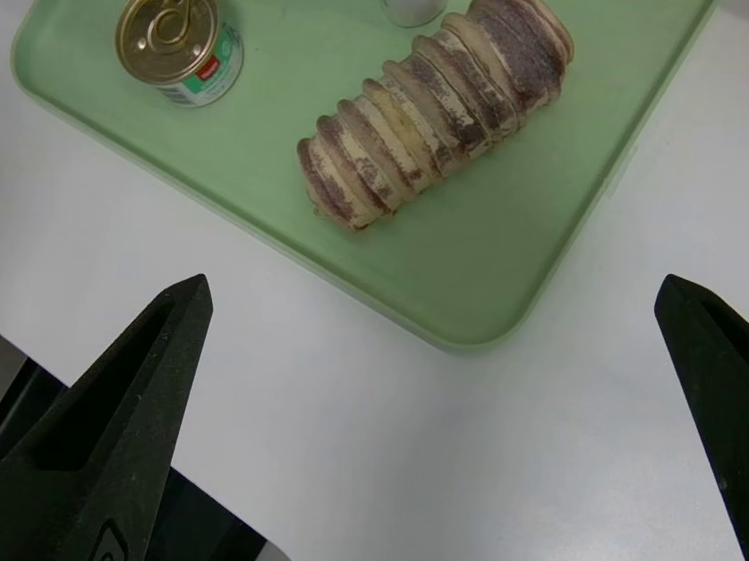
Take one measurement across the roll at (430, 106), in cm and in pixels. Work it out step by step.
Actual size ≈ 6.2 cm
Edges: (397, 61), (471, 161)
Apparent size = sqrt((471 - 397)^2 + (161 - 61)^2) = 124 px
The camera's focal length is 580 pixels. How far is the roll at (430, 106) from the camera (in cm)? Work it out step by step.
Depth = focal length * actual size / apparent size = 580 * 6.2 / 124 = 29.0 cm
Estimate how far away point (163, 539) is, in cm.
45.8
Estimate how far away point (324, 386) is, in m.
0.324
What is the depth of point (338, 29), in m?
0.344
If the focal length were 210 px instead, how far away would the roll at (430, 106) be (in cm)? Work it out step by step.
Depth = focal length * actual size / apparent size = 210 * 6.2 / 124 = 10.5 cm
